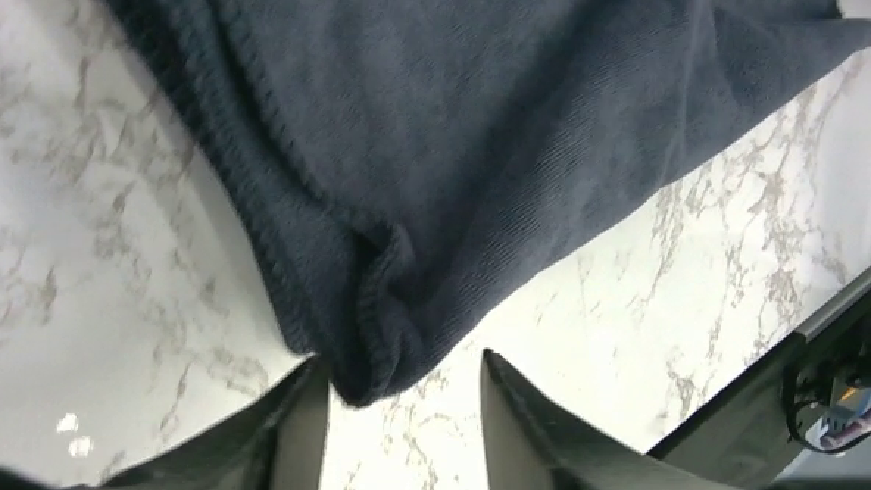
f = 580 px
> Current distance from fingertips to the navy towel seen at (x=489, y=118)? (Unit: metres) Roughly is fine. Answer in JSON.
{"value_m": 0.09}
